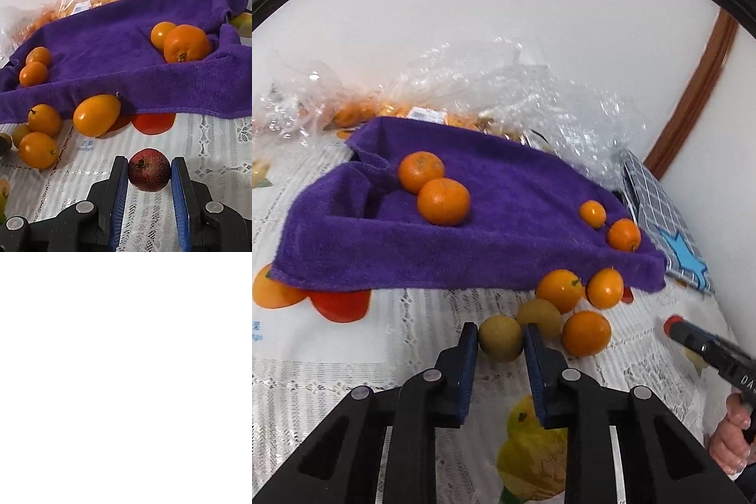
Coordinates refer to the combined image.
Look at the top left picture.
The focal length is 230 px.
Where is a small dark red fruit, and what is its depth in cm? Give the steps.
Pixel: (149, 169)
Opposite edges: (149, 148), (149, 192)
Size in pixels = 192 - 148 = 44 px
True size ≈ 2.3 cm
Distance = focal length · true size / size in pixels = 230 · 2.3 / 44 = 12.0 cm
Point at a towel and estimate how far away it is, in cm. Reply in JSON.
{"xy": [130, 71], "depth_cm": 17.9}
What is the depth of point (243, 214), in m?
0.111
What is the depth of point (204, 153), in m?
0.150
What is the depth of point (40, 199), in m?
0.159
